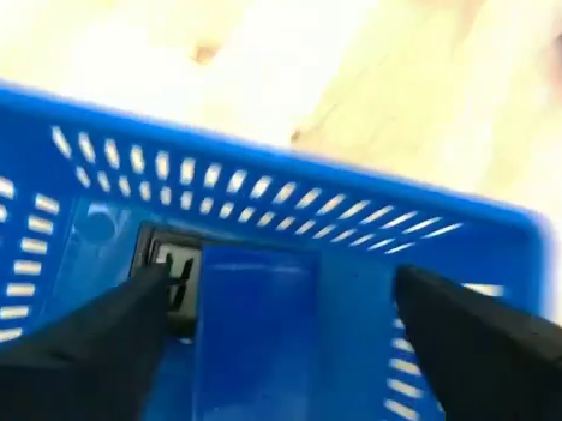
Taking the blue basket at 15,205 as the fixed target, in which direction, right or left, must the blue block at 262,337 travel within the frame?
[a] right
[b] left
Answer: [b]
In the image, should the blue basket at 15,205 move up or down to reach the blue block at 262,337?
[a] down
[b] up
Answer: [a]
